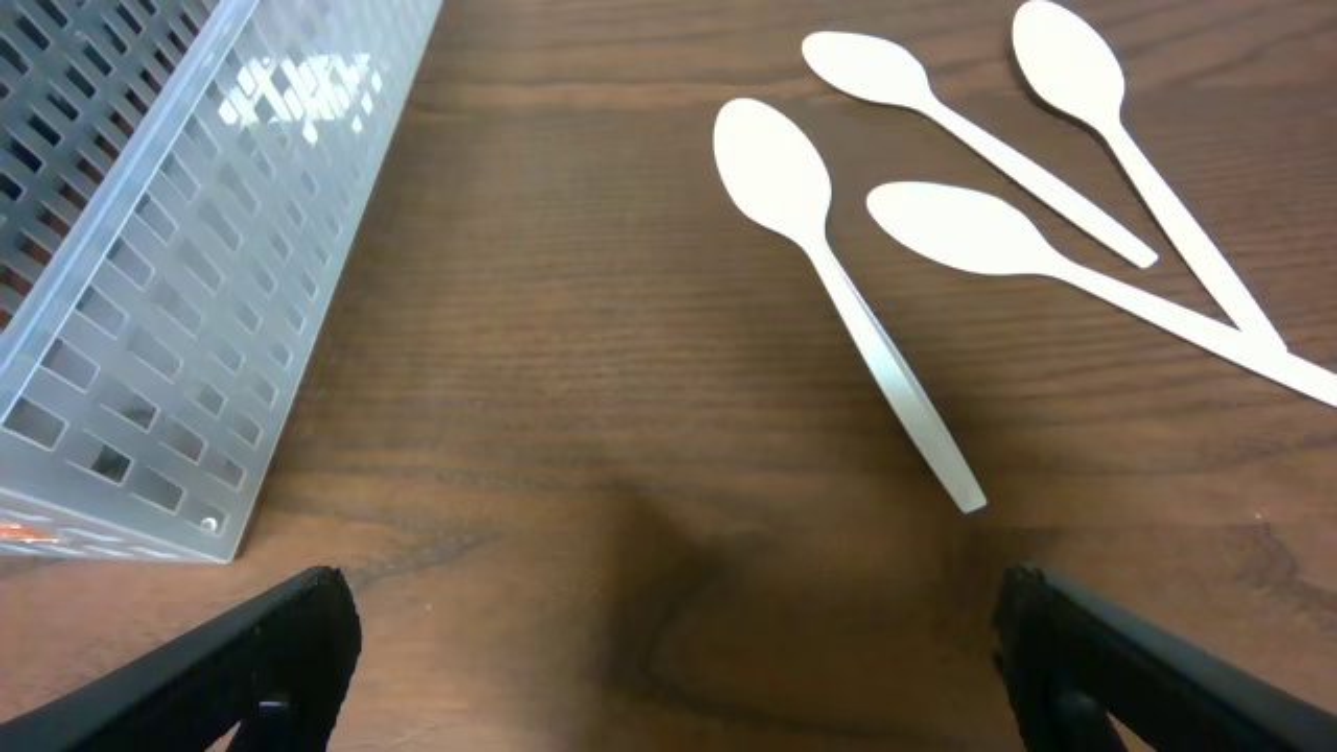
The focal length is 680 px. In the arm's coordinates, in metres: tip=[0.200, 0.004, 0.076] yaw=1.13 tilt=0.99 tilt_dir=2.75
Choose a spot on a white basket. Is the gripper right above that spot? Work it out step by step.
White basket: at (201, 111)
Going straight down, the gripper lands at: (686, 698)
Gap right in the image ≈ -0.123 m
Gap up in the image ≈ 0.130 m
Image right, in the arm's axes = (cos(yaw), sin(yaw)) = (cos(1.13), sin(1.13)) = (0.427, 0.904)
Image up, in the arm's axes = (-sin(yaw), cos(yaw)) = (-0.904, 0.427)
Move = gap right × image right + gap up × image up = -0.123 × (0.427, 0.904) + 0.130 × (-0.904, 0.427) = (-0.170, -0.056) m
New position = tip + move = (0.200, 0.004) + (-0.170, -0.056) = (0.030, -0.052) m
Length of the move = √((-0.170)² + (-0.056)²) = 0.179 m
Lined up (within 0.02 m)? 0.179 ≥ 0.02, so no
